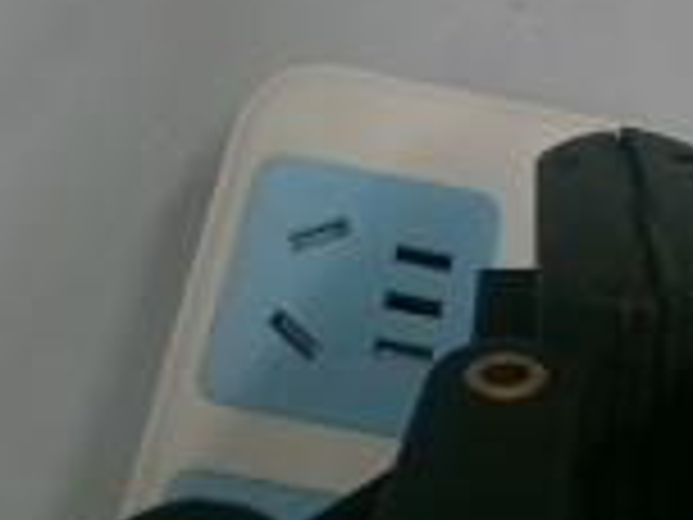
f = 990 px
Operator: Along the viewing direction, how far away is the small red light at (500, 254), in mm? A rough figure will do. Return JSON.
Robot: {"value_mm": null}
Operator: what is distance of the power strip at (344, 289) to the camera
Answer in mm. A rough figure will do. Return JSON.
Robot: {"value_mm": 135}
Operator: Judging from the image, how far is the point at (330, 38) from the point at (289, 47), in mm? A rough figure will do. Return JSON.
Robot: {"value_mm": 7}
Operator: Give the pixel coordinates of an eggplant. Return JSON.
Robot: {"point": null}
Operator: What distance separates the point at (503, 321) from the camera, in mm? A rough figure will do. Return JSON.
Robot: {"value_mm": 86}
